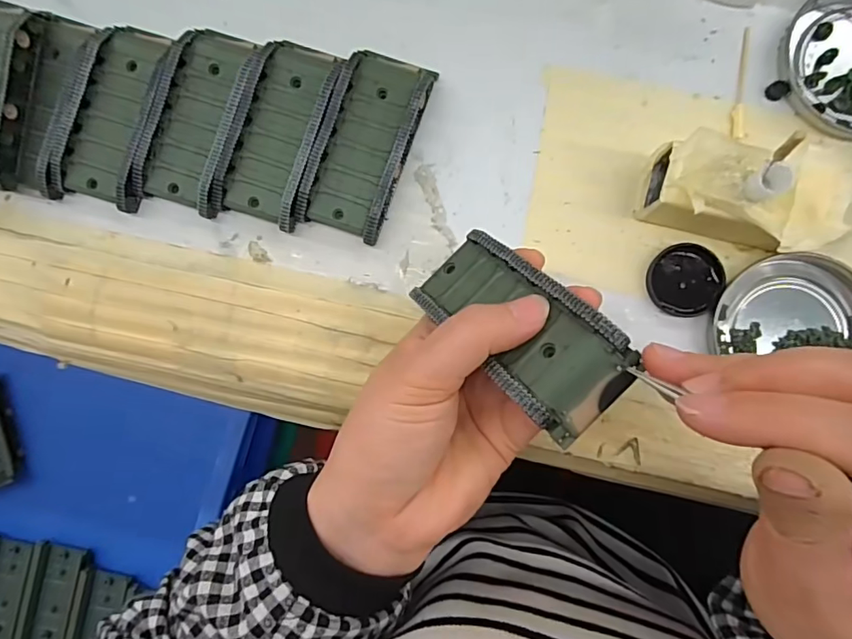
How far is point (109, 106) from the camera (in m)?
0.264
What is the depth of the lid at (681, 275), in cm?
25.4
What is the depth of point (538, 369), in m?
0.194
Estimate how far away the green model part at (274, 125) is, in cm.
26.7
